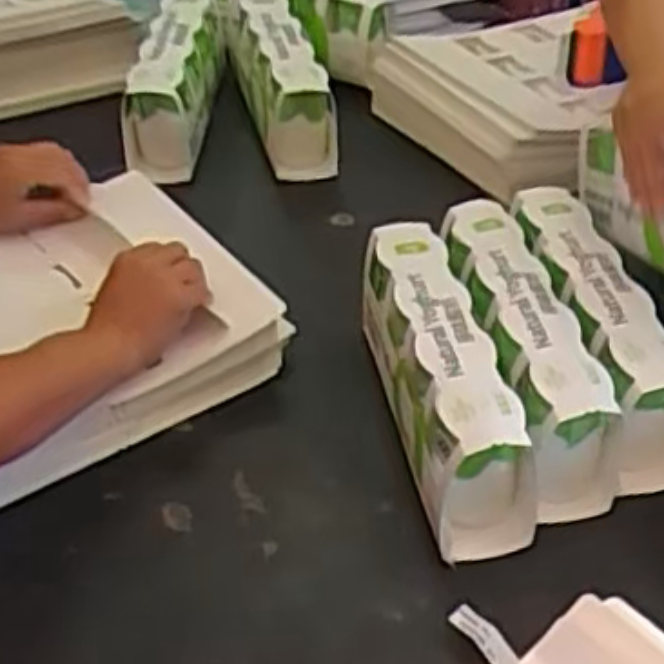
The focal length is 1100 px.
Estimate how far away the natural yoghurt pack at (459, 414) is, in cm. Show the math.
Edge pixels: (394, 223), (505, 556)
True size ≈ 25.0 cm
Size in pixels = sqrt((505 - 394)^2 + (556 - 223)^2) = 351 px
Depth = focal length * true size / size in pixels = 1100 * 25.0 / 351 = 78.3 cm
